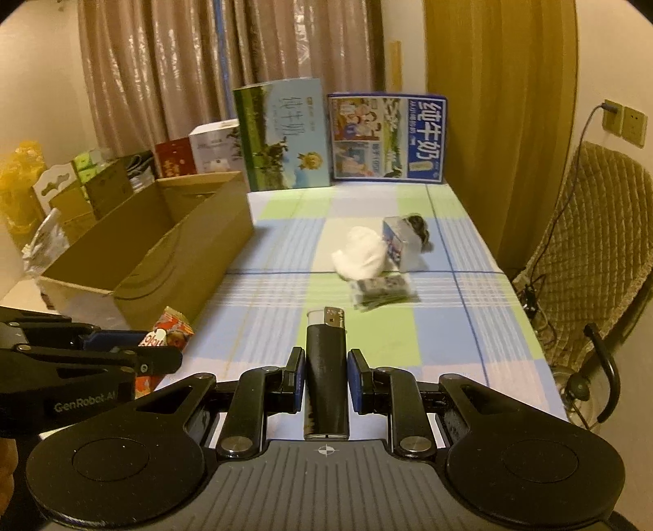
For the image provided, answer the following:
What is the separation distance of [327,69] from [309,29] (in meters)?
0.243

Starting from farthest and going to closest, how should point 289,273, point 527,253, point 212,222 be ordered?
point 527,253 > point 289,273 > point 212,222

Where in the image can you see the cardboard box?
(151, 249)

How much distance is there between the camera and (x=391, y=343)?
0.352m

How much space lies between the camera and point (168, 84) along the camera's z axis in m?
1.258

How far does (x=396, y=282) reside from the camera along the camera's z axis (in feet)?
1.319

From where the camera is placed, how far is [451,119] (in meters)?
0.680

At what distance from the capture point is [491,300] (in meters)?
0.388

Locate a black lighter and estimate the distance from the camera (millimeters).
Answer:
[325,368], 136 millimeters

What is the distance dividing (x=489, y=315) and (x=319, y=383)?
327 mm

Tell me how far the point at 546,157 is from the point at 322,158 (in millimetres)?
697

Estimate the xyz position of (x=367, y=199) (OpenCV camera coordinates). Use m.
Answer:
(0.091, -0.182, 0.651)

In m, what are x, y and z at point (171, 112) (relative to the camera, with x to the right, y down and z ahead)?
(-0.866, -0.961, 1.363)

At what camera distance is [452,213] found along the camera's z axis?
587 mm

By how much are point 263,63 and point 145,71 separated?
2.283 feet

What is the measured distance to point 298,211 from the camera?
2.065ft

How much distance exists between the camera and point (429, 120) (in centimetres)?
60.6

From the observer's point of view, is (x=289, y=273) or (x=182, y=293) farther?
(x=289, y=273)

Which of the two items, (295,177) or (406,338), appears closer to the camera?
(406,338)
